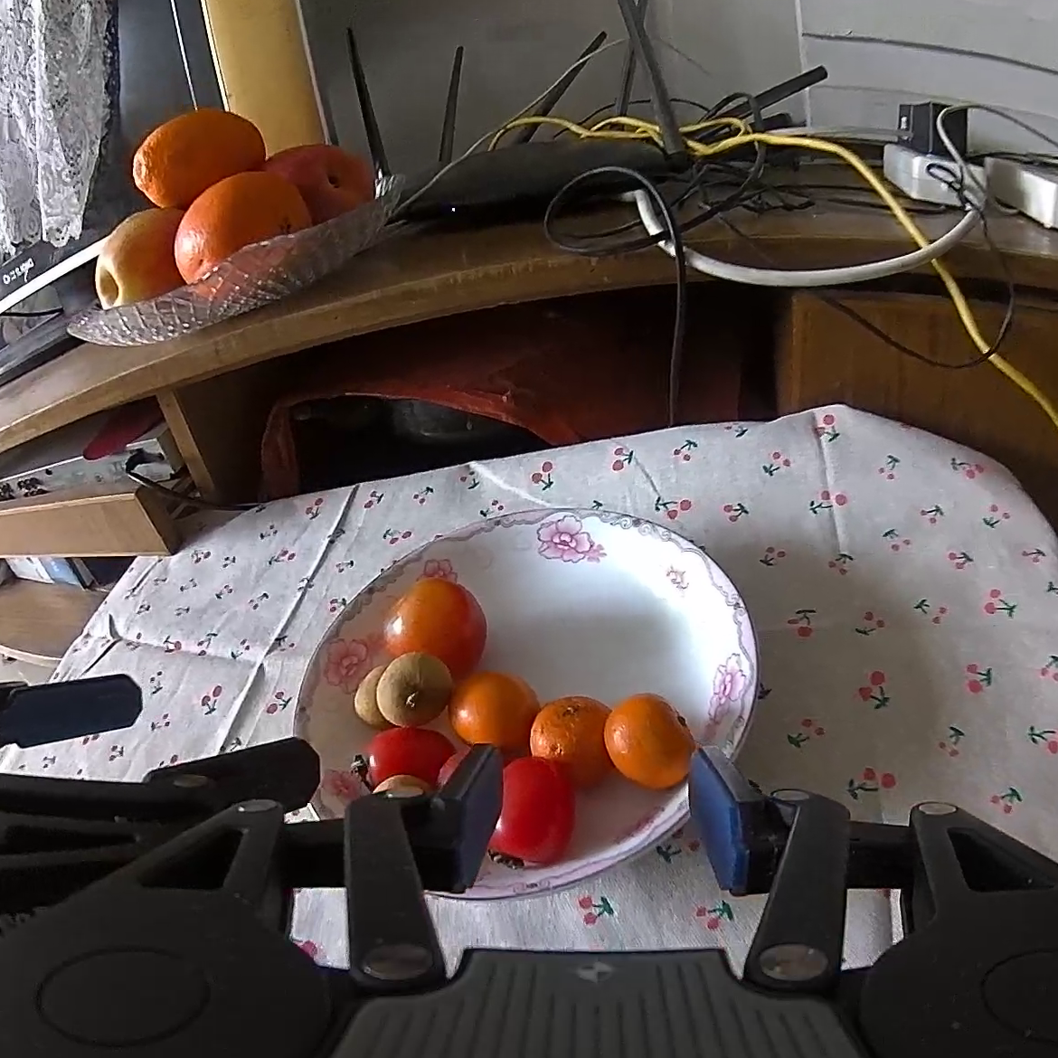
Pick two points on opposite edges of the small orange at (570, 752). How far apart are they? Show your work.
True span: about 3.1 cm
Edges: (566, 697), (573, 784)
Span in the image = sqrt((573 - 566)^2 + (784 - 697)^2) = 87 px
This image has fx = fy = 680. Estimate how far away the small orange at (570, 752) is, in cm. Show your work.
Depth = focal length * true span / span in the image = 680 * 3.1 / 87 = 24.2 cm
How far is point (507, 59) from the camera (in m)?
0.50
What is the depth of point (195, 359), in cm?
33.4
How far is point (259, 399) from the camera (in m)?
0.46
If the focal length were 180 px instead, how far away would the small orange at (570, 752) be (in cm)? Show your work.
Depth = focal length * true span / span in the image = 180 * 3.1 / 87 = 6.4 cm
